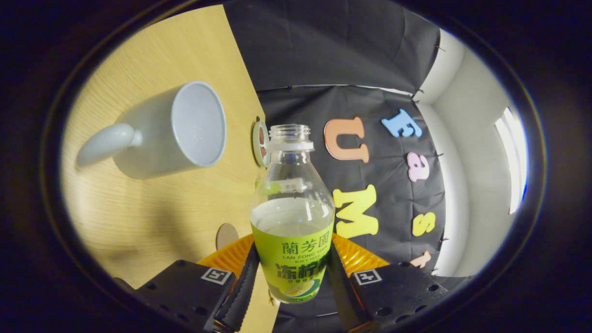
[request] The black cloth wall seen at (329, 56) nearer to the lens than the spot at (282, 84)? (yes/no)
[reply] Yes.
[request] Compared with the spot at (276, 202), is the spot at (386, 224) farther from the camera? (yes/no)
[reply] Yes.
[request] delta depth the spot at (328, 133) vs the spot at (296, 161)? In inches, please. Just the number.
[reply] 30.9
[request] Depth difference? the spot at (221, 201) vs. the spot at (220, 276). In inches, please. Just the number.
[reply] 10.6
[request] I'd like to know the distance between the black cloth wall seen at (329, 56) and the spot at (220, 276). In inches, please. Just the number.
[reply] 43.2
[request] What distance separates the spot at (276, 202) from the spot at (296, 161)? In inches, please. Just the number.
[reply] 1.3
